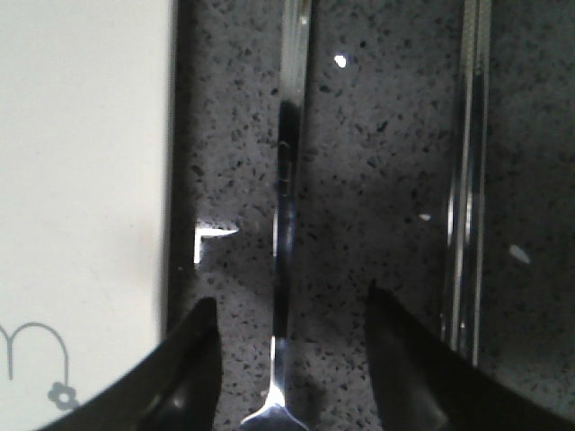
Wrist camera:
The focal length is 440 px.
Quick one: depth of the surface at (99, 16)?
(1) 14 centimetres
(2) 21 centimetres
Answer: 1
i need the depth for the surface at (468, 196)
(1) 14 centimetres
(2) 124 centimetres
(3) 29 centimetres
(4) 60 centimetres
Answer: 1
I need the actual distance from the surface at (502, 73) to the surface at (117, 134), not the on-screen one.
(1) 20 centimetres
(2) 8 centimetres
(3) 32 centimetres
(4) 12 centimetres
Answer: 4
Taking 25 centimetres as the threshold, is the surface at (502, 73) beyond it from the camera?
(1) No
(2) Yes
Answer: 1
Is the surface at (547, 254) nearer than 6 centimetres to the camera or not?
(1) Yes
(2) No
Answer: 2
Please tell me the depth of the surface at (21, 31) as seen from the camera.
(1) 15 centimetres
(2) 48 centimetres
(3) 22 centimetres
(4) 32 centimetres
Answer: 1
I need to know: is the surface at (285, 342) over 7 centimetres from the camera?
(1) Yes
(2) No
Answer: 1
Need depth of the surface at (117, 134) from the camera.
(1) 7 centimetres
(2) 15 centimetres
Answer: 2
